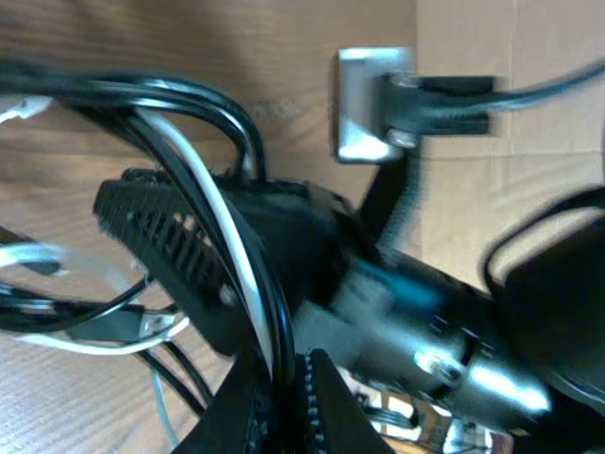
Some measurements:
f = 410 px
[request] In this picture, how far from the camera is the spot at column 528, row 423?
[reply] 6.4 in
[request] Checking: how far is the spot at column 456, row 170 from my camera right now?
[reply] 33.4 in
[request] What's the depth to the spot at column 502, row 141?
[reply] 31.2 in
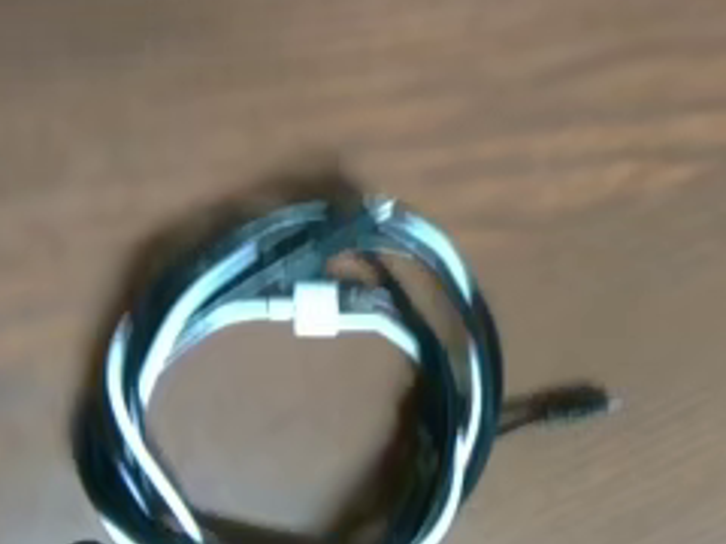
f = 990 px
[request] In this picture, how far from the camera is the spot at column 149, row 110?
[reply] 12.7 in
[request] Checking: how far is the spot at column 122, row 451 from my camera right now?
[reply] 11.6 in
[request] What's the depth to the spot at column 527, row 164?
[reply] 14.2 in
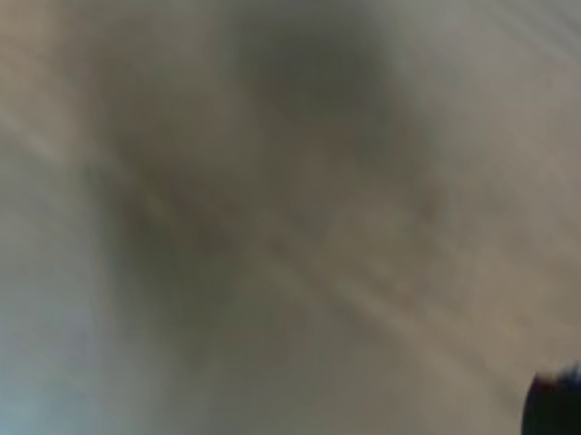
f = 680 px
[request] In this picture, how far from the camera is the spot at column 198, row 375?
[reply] 11.4 in
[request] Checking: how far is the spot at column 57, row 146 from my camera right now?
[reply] 11.3 in
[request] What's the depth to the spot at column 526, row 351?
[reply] 13.1 in
